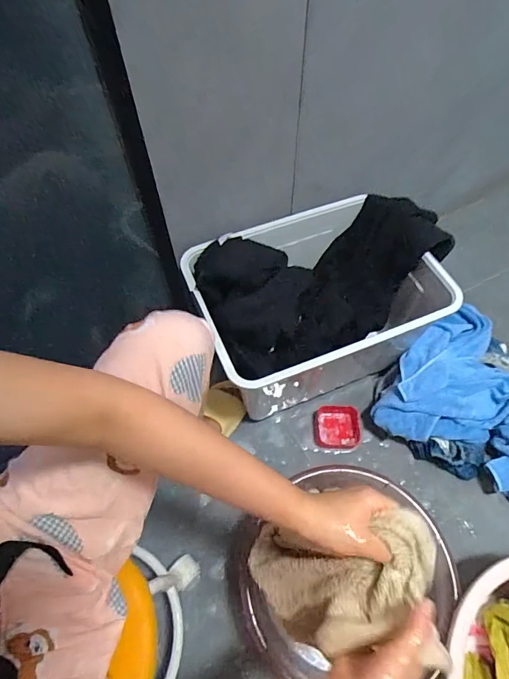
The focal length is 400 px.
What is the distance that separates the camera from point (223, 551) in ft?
2.418

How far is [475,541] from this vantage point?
30.12 inches

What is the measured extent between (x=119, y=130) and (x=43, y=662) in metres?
0.573

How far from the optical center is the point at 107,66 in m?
0.425

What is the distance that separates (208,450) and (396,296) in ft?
1.840

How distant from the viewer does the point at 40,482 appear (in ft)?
1.483

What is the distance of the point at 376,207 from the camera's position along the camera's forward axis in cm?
83.7

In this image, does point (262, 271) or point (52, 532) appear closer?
point (52, 532)

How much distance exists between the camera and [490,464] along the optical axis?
78.5 cm

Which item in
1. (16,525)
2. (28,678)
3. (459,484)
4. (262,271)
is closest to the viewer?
(28,678)

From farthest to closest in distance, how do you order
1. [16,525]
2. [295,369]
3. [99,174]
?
[295,369], [99,174], [16,525]

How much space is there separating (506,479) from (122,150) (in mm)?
869

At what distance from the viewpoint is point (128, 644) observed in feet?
1.660

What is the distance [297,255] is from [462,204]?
604 millimetres

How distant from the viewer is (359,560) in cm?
41.1

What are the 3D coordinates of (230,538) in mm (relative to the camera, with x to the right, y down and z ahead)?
(-44, 374, 761)

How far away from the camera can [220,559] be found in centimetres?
73.3

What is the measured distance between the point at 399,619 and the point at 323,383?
1.749 feet

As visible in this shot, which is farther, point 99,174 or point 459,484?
point 459,484

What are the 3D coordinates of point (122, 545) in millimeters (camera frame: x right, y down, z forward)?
(-172, 269, 528)

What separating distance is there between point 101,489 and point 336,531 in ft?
0.886

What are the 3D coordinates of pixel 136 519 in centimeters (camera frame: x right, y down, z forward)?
(-15.1, 23.1, 51.9)
